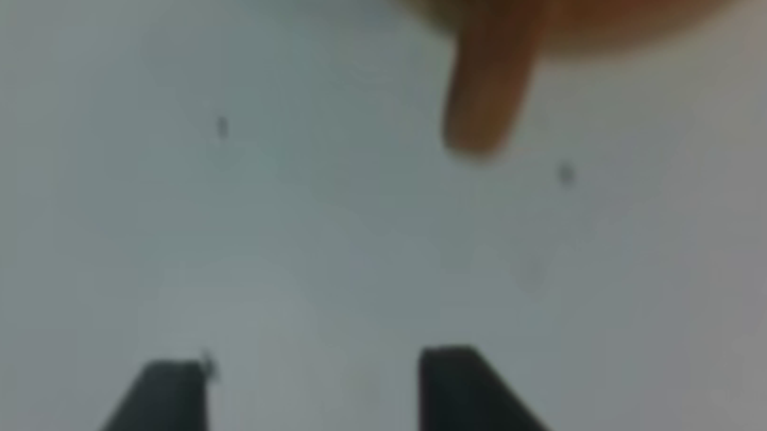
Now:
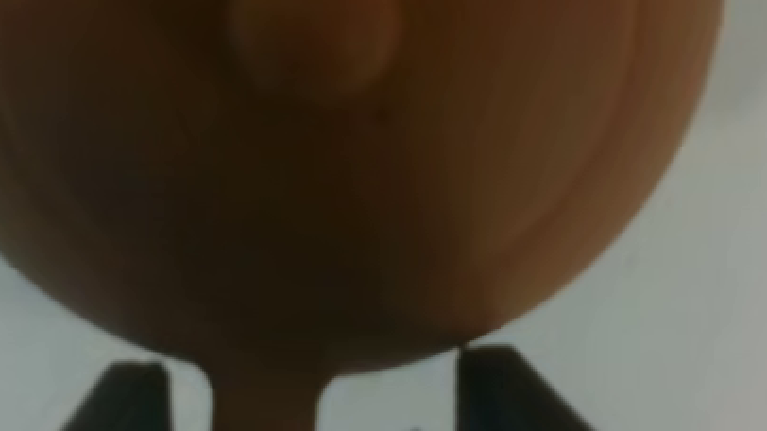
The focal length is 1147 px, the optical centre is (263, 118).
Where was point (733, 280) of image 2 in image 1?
out of view
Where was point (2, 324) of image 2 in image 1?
[280, 33]
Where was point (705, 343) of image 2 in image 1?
out of view
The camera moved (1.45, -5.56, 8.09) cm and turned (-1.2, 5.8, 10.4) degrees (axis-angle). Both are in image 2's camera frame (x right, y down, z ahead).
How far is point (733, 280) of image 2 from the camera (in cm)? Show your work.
In image 1: out of view, so can't triangulate
Depth ≈ 17.6 cm
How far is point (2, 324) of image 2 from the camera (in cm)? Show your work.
In image 1: (280, 33)
Lens distortion: small
Corrected for the turn = (280, 33) rotated by (1.2, -5.8, -10.4) degrees = (146, 17)
Parallax in y = 17 − 324 = -307 px
Pixels from centre = 17 − 118 = -101 px
Depth = (focal length × move down − pixels from centre × move ahead) ÷ parallax = (1147 × (-5.56) − (-101) × 8.09) ÷ (-307) = (-6377.32 − (-817.09)) ÷ (-307) = -5560.23 ÷ (-307) = 18.1 cm
